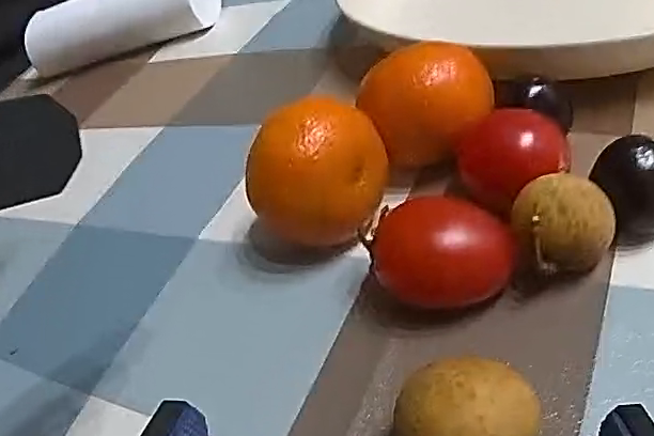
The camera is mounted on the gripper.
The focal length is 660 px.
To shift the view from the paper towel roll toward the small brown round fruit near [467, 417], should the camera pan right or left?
right
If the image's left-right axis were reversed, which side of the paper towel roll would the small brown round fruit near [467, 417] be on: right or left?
left
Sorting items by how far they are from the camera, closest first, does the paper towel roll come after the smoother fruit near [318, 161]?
yes
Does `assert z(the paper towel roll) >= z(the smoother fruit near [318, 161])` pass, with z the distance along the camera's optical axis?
yes
